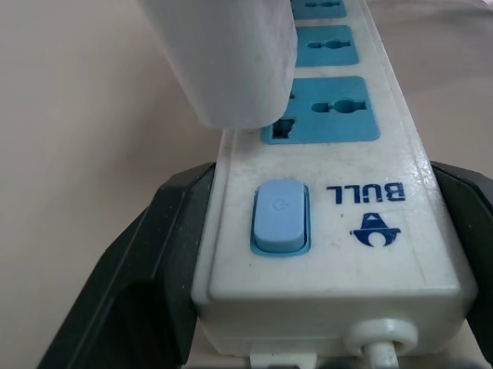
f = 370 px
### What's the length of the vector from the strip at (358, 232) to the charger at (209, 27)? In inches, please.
roughly 2.1 in

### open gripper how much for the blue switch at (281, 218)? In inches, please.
roughly 0.5 in

